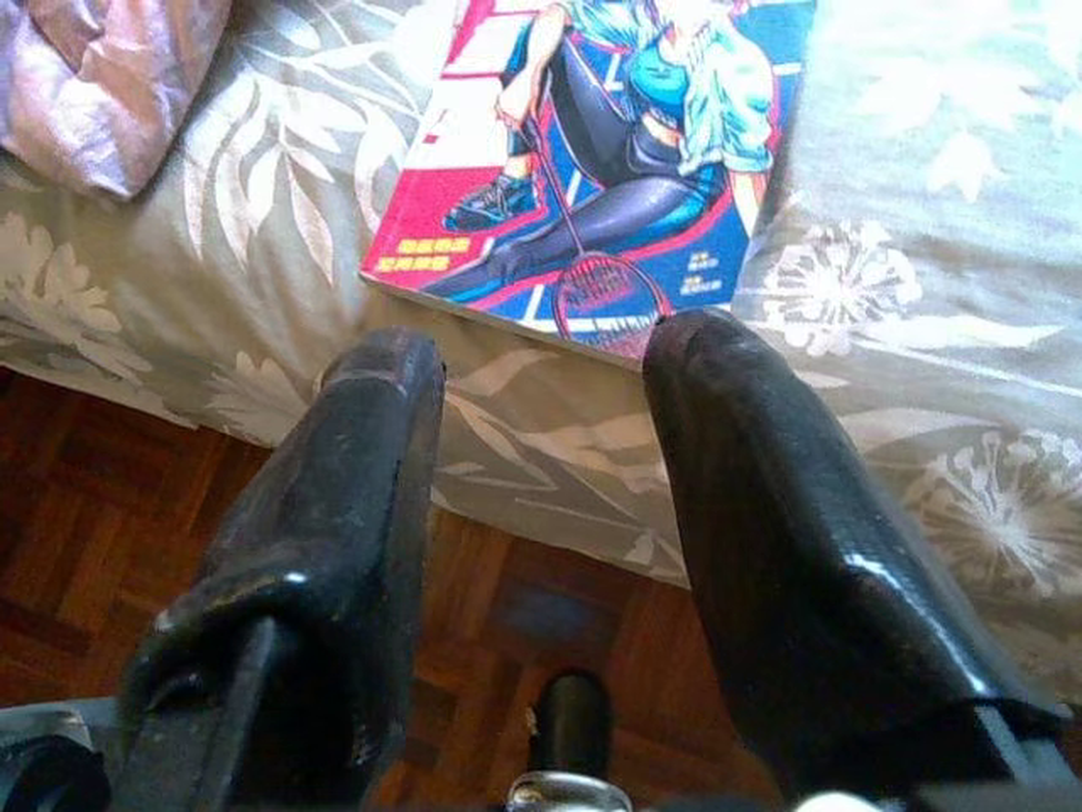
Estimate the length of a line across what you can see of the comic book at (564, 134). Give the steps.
Real size: about 14.5 cm
Opposite edges: (433, 92), (761, 197)
Apparent size = sqrt((761 - 433)^2 + (197 - 92)^2) = 344 px
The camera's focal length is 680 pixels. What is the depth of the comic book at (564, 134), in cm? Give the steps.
Distance = focal length * real size / apparent size = 680 * 14.5 / 344 = 28.7 cm
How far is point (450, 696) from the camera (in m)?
0.680
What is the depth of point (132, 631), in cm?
74.5
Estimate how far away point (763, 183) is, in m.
0.270
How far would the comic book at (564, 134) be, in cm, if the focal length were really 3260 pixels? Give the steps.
Distance = focal length * real size / apparent size = 3260 * 14.5 / 344 = 137.4 cm
